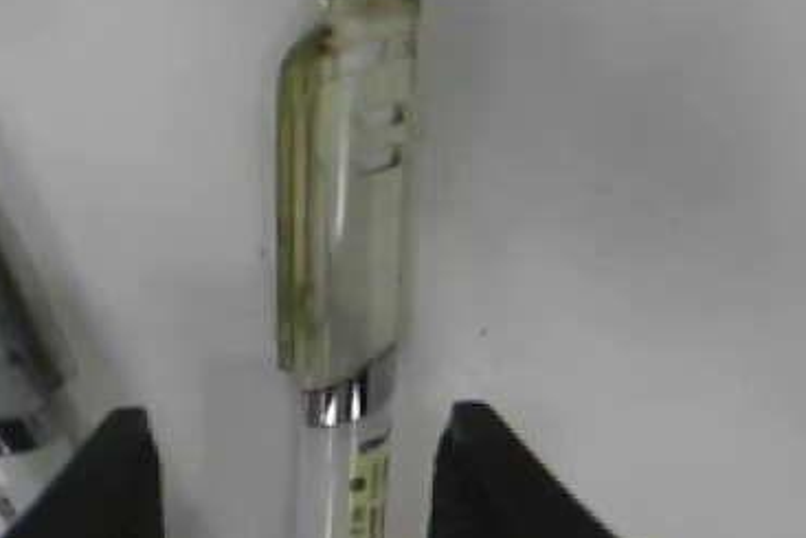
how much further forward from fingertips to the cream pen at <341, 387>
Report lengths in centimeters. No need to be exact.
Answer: Something like 1 cm.
